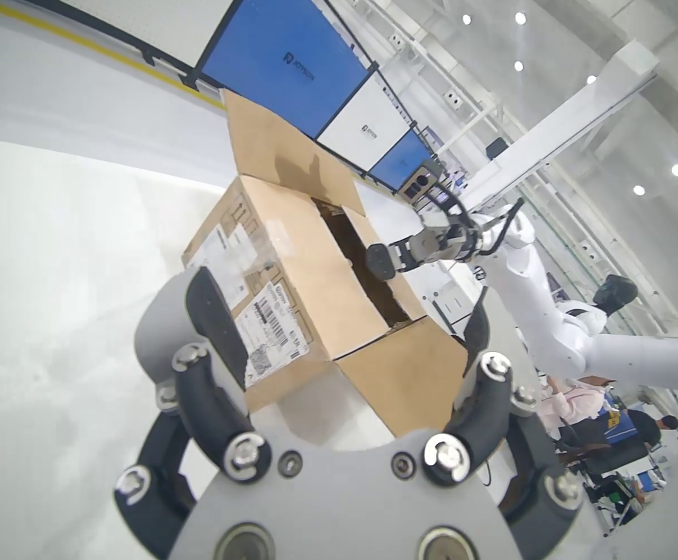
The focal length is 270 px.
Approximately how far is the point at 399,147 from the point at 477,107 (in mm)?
2603

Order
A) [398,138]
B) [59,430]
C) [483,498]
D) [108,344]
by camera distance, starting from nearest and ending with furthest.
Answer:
[483,498], [59,430], [108,344], [398,138]

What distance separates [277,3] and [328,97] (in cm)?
96.8

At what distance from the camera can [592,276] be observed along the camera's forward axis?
513.9 centimetres

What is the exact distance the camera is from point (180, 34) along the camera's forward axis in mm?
1736

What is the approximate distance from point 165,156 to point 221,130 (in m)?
0.748

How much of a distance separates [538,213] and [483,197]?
4.771 feet

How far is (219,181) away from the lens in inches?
66.57

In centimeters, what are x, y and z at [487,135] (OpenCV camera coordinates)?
(311.4, -302.7, 537.3)

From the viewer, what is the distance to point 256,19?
6.054ft

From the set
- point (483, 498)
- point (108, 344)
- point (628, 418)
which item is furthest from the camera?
point (628, 418)

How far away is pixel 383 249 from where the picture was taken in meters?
0.400

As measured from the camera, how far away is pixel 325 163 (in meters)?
0.466

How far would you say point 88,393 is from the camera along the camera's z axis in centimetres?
23.9

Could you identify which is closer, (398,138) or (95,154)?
(95,154)

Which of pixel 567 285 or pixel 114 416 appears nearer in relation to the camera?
pixel 114 416

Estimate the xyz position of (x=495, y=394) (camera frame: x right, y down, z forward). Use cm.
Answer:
(4.2, 3.1, 7.1)

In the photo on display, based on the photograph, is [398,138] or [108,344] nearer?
[108,344]

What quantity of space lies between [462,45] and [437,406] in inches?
282.82

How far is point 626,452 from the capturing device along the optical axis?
217.0 centimetres

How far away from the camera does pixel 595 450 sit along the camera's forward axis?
6.786 feet

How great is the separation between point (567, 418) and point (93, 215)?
117.52 inches

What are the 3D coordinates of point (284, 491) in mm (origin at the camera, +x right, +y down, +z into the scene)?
(-11, 43, 54)
